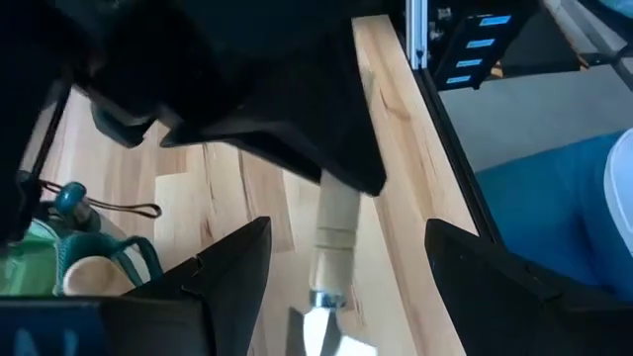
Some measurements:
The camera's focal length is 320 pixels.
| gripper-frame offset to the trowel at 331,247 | Left 5 mm, down 13 mm, forward 14 mm |
